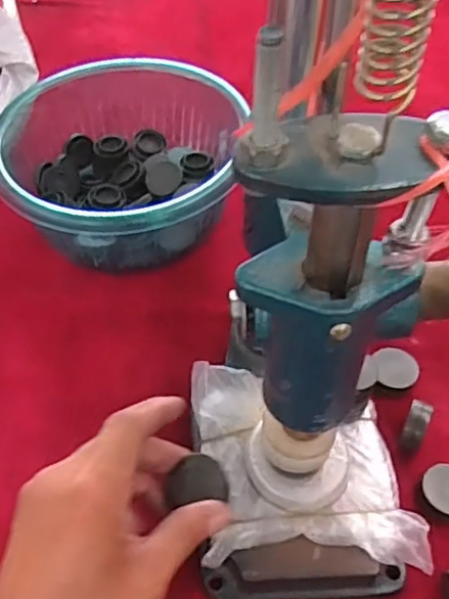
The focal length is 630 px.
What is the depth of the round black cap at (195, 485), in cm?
34.8
